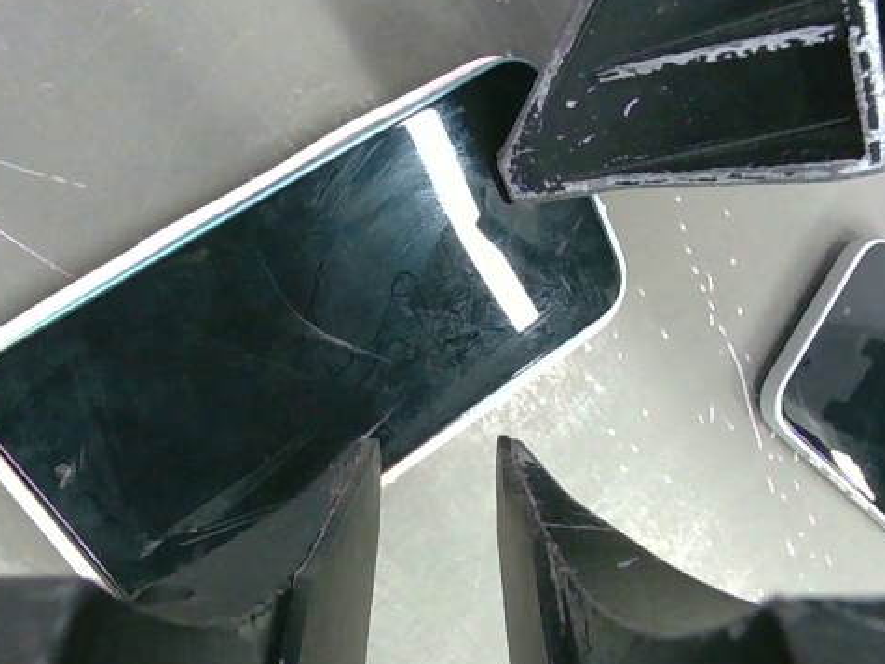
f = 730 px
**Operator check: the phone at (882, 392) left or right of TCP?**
Right, I think.

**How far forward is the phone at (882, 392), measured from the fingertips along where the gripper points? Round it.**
7 cm in the pointing direction.

